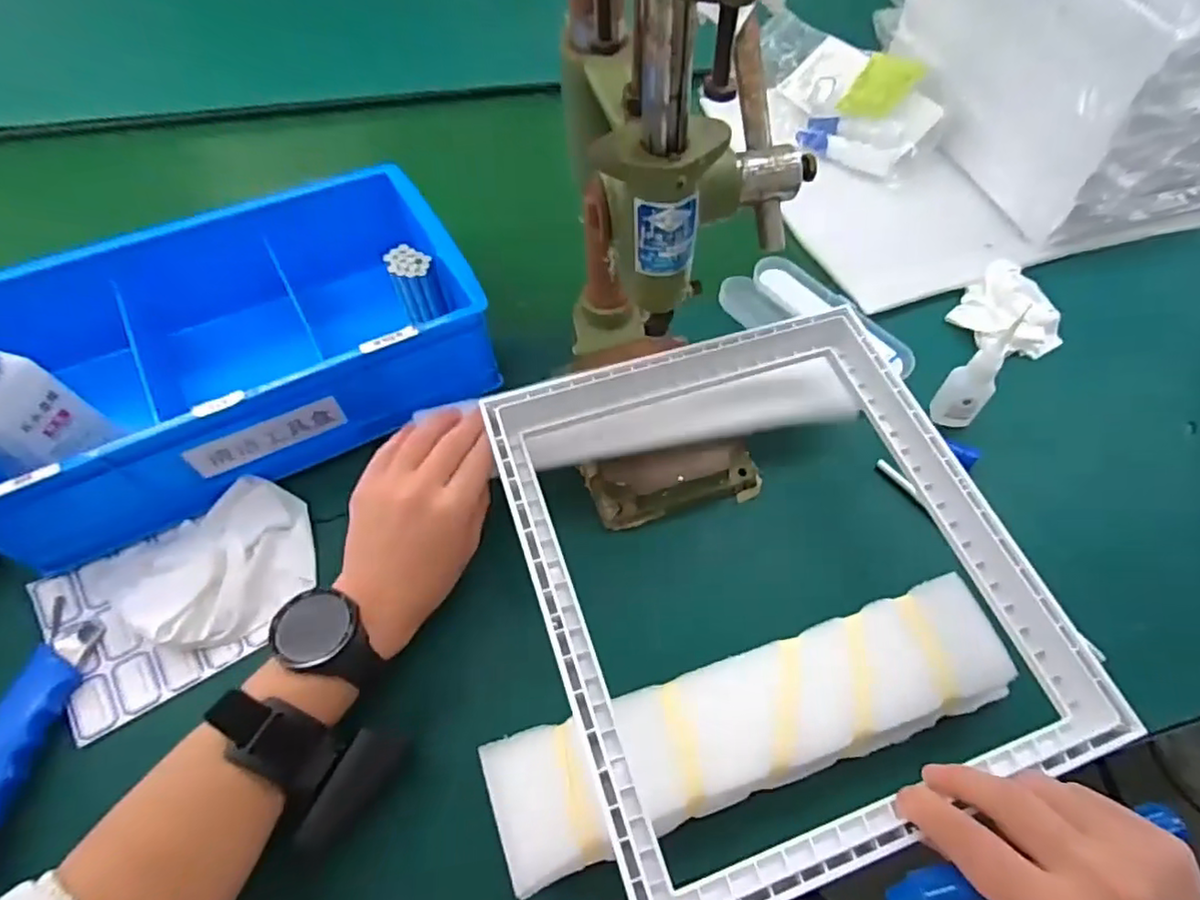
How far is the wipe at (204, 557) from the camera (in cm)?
43.4
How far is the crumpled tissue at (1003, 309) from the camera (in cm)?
58.4
